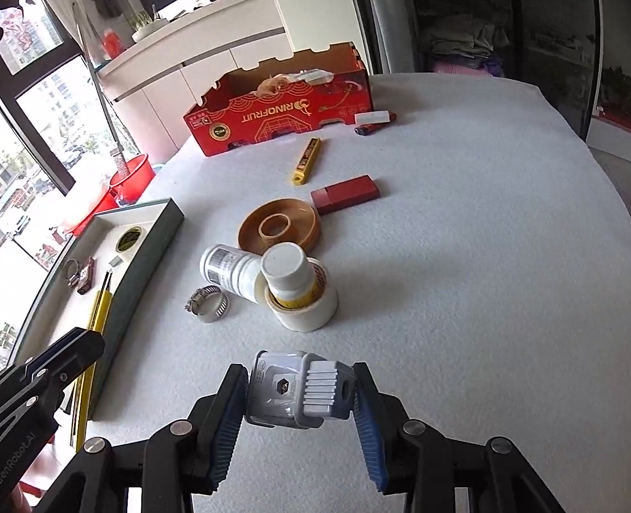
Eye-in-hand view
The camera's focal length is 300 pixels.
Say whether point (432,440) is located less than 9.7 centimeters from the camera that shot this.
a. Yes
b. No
a
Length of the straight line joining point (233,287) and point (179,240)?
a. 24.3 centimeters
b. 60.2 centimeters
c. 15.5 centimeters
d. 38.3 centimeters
c
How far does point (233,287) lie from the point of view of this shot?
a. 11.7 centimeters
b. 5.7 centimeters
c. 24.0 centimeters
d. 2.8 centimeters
c
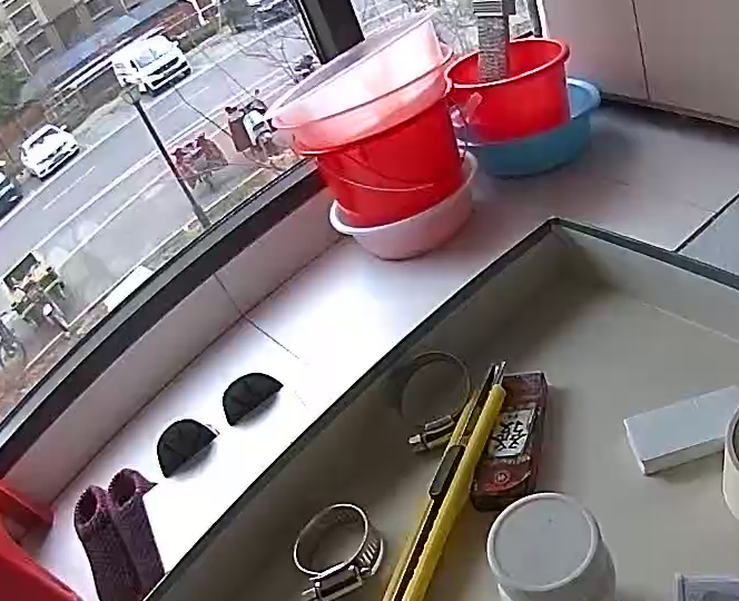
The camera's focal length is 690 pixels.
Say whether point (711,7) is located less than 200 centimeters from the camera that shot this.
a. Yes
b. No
a
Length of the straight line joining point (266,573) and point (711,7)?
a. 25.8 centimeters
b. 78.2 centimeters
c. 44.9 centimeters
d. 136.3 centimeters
d
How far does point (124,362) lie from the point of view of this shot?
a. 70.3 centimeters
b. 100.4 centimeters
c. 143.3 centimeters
c
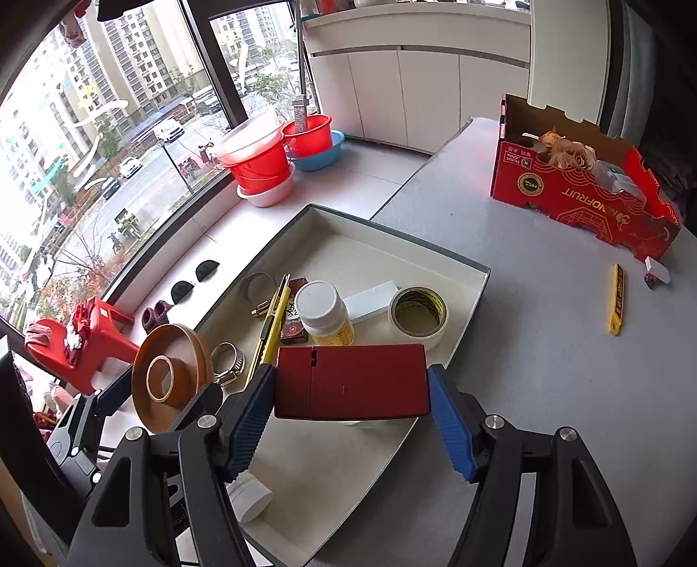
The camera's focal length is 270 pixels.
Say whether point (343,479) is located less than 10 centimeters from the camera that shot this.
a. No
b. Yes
a
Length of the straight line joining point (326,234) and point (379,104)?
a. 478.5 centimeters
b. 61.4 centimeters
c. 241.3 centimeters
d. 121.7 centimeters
d
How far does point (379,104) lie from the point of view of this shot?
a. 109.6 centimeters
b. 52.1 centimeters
a
